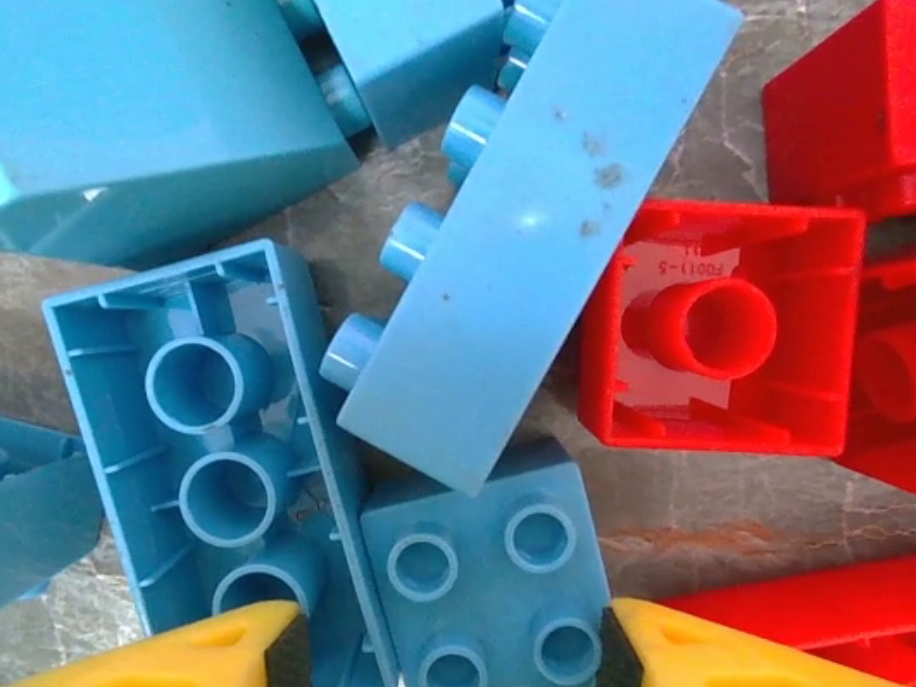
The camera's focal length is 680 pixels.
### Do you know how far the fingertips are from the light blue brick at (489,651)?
6 millimeters

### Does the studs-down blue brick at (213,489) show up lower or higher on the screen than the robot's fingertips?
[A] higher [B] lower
[A] higher

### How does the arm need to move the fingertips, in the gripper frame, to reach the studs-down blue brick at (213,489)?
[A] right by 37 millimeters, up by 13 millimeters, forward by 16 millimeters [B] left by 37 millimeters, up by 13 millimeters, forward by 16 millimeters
[B] left by 37 millimeters, up by 13 millimeters, forward by 16 millimeters

